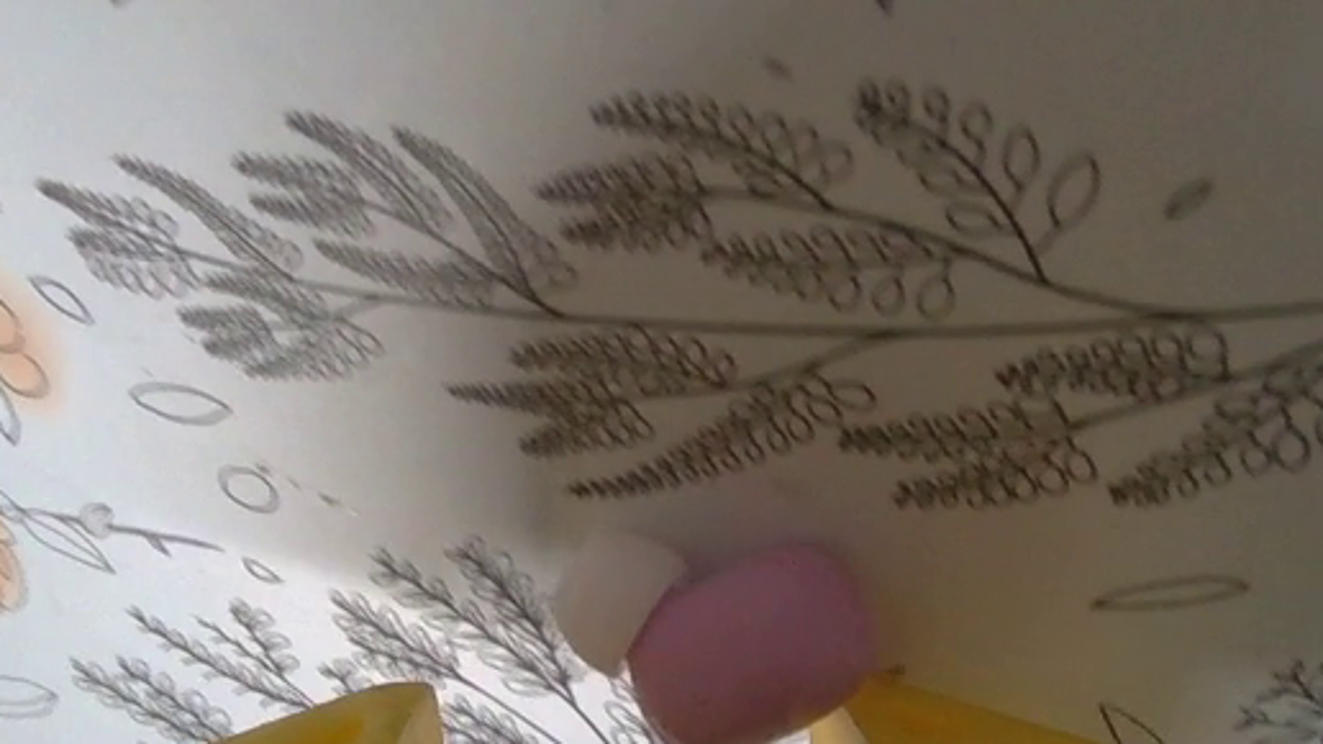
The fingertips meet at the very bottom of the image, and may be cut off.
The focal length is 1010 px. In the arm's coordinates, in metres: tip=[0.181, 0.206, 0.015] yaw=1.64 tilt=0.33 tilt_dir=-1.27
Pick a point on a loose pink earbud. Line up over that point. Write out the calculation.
Loose pink earbud: pixel (749, 652)
Where the gripper would land: (649, 668)
Offset right in the picture ≈ 0.011 m
Offset up in the picture ≈ 0.014 m
Picture right, in the arm's axes = (cos(yaw), sin(yaw)) = (cos(1.64), sin(1.64)) = (-0.069, 0.998)
Picture up, in the arm's axes = (-sin(yaw), cos(yaw)) = (-0.998, -0.069)
Move = offset right · picture right + offset up · picture up = 0.011 · (-0.069, 0.998) + 0.014 · (-0.998, -0.069) = (-0.015, 0.010) m
Target = tip + move = (0.181, 0.206) + (-0.015, 0.010) = (0.166, 0.216) m
Distance to move = √((-0.015)² + 0.010²) = 0.018 m
Lined up before moving (within 0.02 m)? 0.018 < 0.02, so yes
